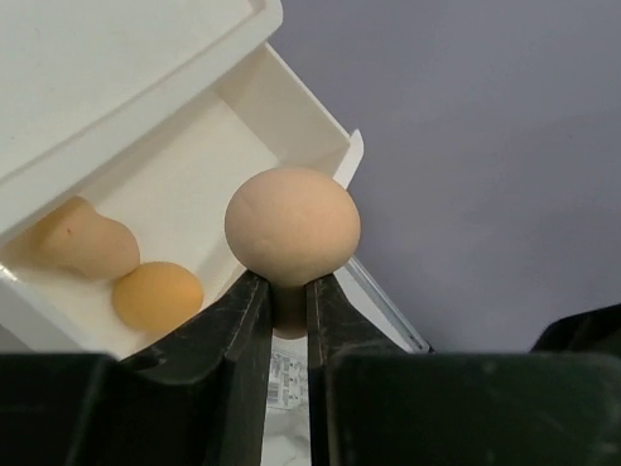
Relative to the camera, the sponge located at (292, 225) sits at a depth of 13 centimeters.
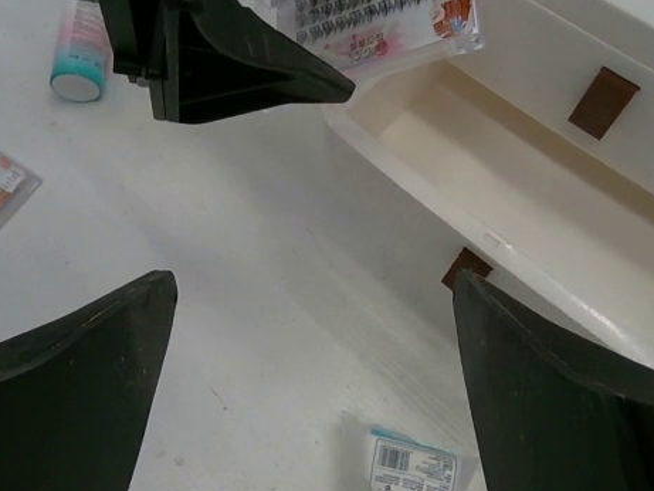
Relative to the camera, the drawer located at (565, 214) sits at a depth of 36 centimeters.
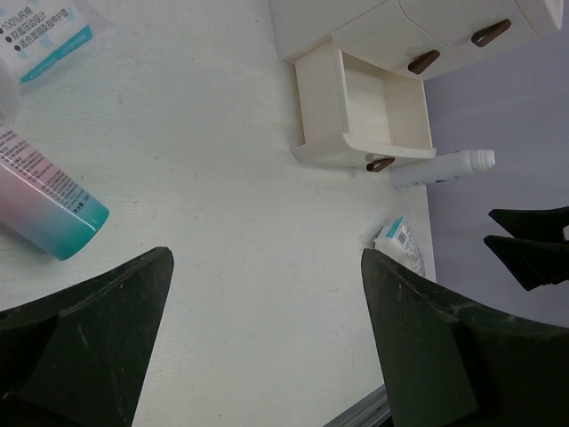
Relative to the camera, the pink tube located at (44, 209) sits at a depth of 20 centimeters.
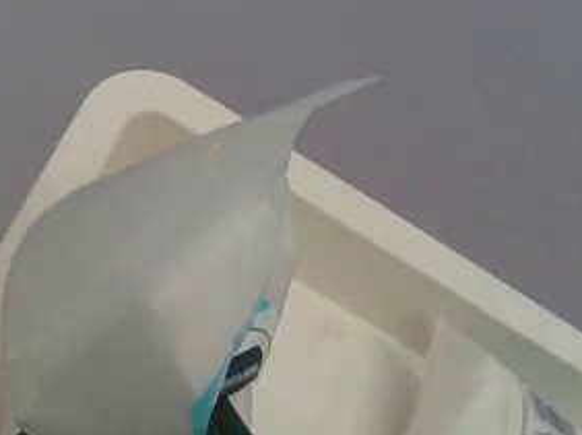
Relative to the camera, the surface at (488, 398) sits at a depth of 28 centimeters.
